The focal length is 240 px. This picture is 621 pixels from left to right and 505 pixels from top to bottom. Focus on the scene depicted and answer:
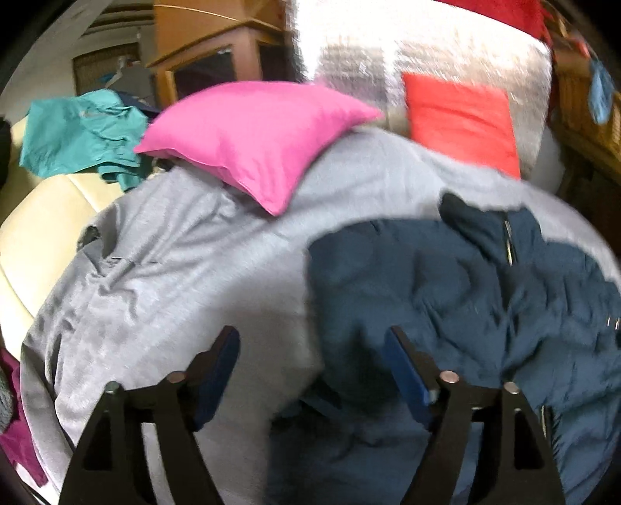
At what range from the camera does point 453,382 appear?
0.064 meters

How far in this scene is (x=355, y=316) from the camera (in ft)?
0.555

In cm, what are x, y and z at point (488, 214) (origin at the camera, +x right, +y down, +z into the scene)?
(21.6, -6.3, 22.5)

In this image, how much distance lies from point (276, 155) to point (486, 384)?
0.339 meters

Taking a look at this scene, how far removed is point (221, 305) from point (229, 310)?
0.042ft

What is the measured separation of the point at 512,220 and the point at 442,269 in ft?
0.547

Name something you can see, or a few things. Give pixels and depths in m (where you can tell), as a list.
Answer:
- navy blue jacket (446,295): 0.169 m
- teal garment (82,132)
- silver foil panel (349,51)
- pink pillow (252,132): 0.293 m
- red pillow (462,117): 0.509 m
- grey bed cover (175,272): 0.286 m

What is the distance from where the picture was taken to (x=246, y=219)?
371mm

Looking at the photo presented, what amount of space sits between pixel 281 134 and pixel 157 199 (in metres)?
0.254

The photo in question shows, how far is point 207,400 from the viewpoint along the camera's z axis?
0.068m

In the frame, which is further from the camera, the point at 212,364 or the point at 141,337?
the point at 141,337

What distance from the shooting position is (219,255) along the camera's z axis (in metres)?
0.281

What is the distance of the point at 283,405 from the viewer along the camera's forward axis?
162mm

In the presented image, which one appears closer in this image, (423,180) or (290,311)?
(290,311)

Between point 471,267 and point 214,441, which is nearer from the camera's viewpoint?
point 214,441

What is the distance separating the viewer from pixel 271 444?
131 millimetres

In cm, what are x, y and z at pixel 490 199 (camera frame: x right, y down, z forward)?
(36.3, -13.6, 36.7)

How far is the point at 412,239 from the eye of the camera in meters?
0.250
